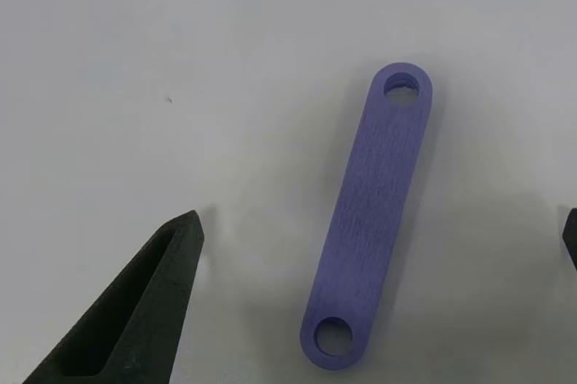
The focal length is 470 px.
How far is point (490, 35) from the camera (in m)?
0.143
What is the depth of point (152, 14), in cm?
15.2
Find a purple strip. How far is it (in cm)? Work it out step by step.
Pixel: (389, 137)
Edge pixels: (325, 368), (410, 64)
Apparent size = √((410 − 325)² + (368 − 64)²) = 316 px
Real size ≈ 8.8 cm
Distance from the camera = focal length × real size ÷ apparent size = 470 × 8.8 ÷ 316 = 13.1 cm
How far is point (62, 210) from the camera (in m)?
0.141
